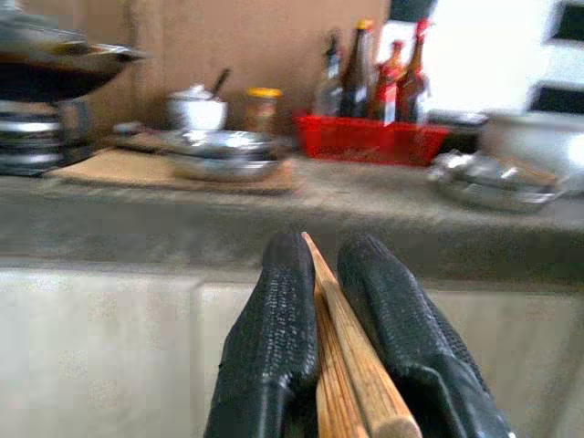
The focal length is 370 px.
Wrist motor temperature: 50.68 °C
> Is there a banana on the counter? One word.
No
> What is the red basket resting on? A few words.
On the grey countertop
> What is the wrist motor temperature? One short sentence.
The wrist motor temperature is 50.68 °C.
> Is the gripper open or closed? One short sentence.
The gripper is closed around a wooden object.
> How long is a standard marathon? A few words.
About 42.2 kilometres
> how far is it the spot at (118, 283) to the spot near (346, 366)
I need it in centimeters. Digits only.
38.8
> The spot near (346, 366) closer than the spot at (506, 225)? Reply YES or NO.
YES
